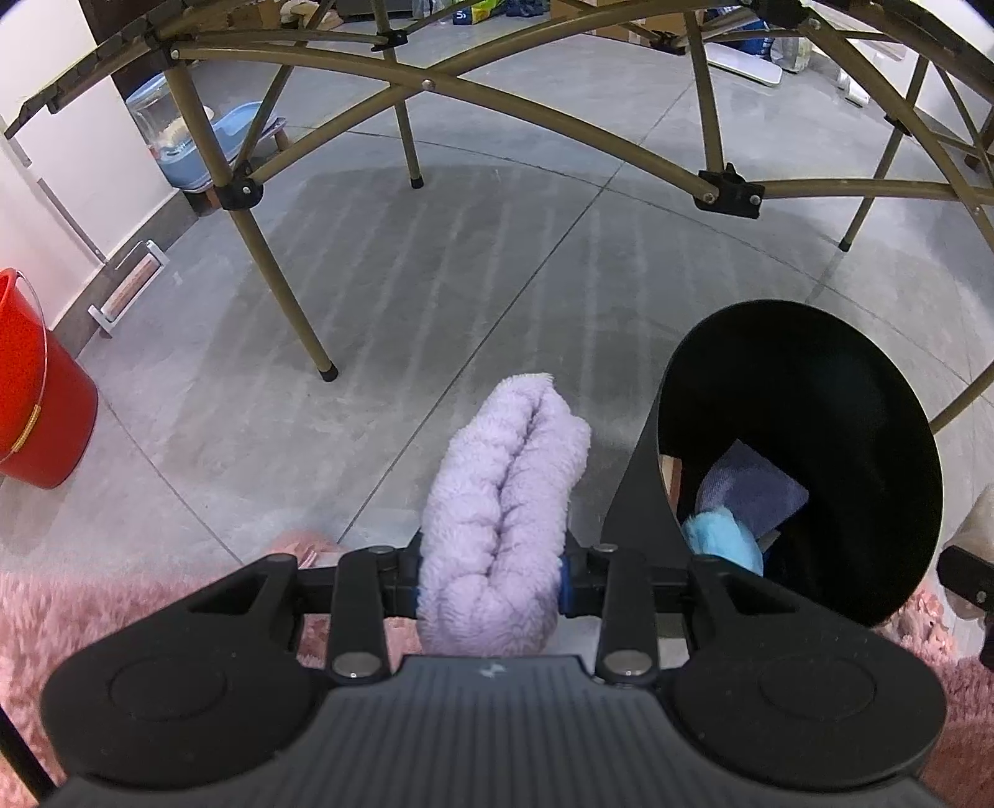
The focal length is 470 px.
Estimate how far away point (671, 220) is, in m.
0.701
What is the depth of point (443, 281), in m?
0.664
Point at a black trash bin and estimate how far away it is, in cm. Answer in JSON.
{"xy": [781, 377], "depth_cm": 32.4}
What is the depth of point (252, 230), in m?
0.368
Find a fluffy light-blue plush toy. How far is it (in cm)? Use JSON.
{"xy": [712, 531], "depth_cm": 33.1}
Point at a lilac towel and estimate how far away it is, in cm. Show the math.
Pixel: (495, 511)
Opposite edges: (427, 502), (565, 528)
Apparent span = √((565 - 427)² + (528 - 502)²) = 140 px
True span ≈ 3.7 cm
Distance = focal length · true span / apparent span = 470 · 3.7 / 140 = 12.4 cm
